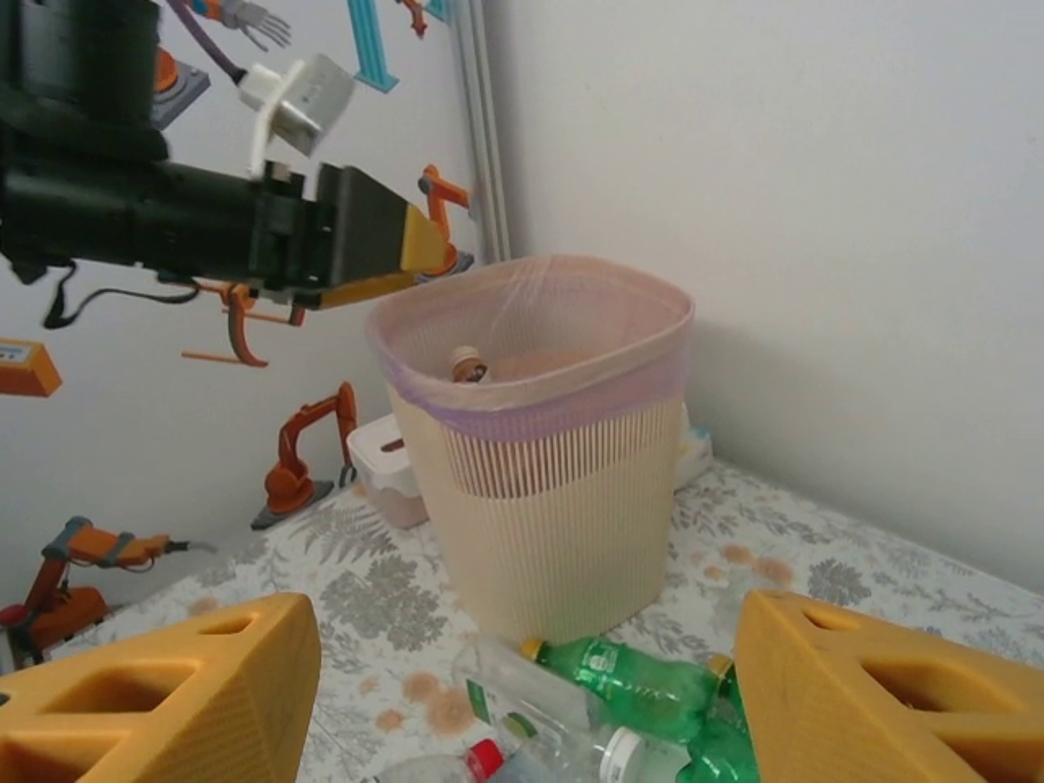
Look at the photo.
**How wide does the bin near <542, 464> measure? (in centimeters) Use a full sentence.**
From the image, the width of the bin near <542, 464> is estimated at 23.2 centimeters.

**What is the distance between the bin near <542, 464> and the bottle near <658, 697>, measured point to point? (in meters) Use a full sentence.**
The actual distance between the bin near <542, 464> and the bottle near <658, 697> is close to 0.206 meters.

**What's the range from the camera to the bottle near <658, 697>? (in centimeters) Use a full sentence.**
The bottle near <658, 697> has a depth from the camera of 49.5 centimeters.

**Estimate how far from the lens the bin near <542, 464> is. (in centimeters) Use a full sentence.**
In this image, the depth of the bin near <542, 464> is roughly 47.1 centimeters.

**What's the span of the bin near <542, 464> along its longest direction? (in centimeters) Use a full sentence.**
At full length, the bin near <542, 464> measures close to 36.5 centimeters.

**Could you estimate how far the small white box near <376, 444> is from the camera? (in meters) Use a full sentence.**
The camera sees the small white box near <376, 444> at a depth of 0.793 meters.

